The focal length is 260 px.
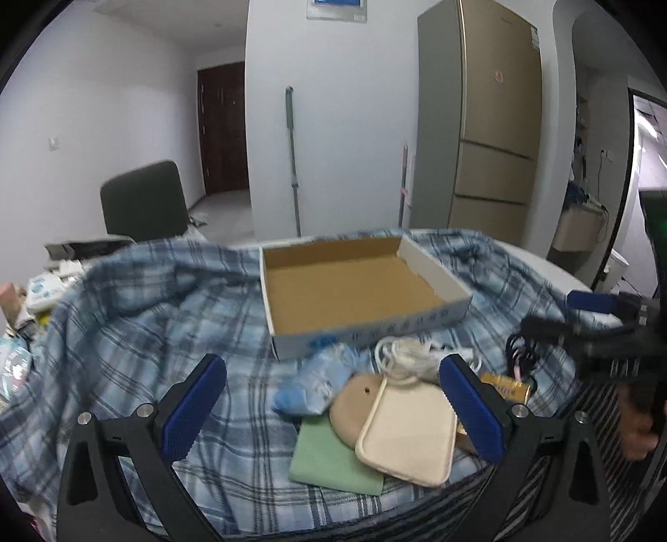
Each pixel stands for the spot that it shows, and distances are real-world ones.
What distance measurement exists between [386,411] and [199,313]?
10.08 inches

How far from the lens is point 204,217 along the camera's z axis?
114.57 inches

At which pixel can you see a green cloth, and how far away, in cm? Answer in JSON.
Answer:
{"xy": [329, 458], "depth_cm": 15.7}

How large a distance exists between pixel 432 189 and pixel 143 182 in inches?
51.71

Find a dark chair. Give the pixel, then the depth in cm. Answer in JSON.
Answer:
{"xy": [144, 204], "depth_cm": 75.0}

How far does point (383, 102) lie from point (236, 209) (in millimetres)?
2506

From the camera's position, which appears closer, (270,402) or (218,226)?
(270,402)

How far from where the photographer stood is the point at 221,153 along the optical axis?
3374mm

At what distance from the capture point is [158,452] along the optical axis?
0.045 meters

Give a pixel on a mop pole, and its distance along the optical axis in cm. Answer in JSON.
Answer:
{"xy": [291, 162], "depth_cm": 126.8}

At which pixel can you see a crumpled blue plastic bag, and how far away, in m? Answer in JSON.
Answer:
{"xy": [316, 379], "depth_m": 0.190}

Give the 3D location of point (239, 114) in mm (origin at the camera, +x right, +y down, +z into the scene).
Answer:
(-1406, -2518, 3063)

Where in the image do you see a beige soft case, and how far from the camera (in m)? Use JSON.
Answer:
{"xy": [411, 433], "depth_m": 0.162}

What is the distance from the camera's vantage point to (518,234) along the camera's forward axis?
1120mm

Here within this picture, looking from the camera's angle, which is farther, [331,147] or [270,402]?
[331,147]

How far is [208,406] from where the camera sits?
0.084 metres

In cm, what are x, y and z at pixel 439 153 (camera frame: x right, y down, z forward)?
(51.1, -61.9, 105.3)

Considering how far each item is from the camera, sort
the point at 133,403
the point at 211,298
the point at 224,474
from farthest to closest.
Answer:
the point at 211,298, the point at 133,403, the point at 224,474

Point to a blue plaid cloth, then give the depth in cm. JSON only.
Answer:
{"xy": [137, 317], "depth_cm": 25.4}

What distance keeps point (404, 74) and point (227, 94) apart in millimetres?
3162

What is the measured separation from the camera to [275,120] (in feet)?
3.712

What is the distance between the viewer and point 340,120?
117.8 cm

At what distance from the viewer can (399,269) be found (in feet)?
1.330
